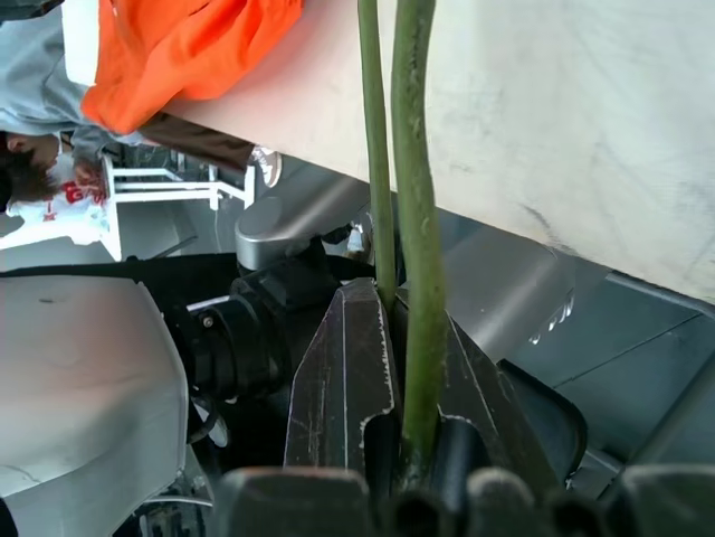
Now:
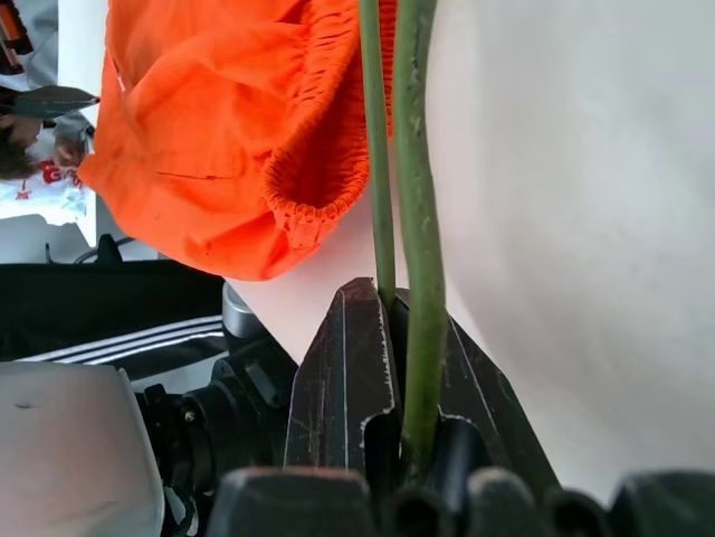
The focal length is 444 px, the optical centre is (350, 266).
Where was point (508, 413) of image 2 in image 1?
on the gripper
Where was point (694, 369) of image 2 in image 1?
out of view
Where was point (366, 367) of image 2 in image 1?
on the gripper
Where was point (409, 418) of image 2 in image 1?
on the gripper
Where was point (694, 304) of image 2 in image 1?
out of view
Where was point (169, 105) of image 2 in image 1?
out of view
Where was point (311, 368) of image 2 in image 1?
on the gripper
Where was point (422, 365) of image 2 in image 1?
on the gripper
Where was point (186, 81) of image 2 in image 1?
out of view
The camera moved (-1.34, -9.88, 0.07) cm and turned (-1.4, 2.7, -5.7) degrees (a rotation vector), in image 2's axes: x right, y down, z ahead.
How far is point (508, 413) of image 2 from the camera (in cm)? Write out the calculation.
In image 1: it moves with the camera, so can't triangulate
Depth ≈ 6.0 cm
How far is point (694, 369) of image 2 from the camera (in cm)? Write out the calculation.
In image 1: out of view, so can't triangulate
Depth ≈ 9.7 cm
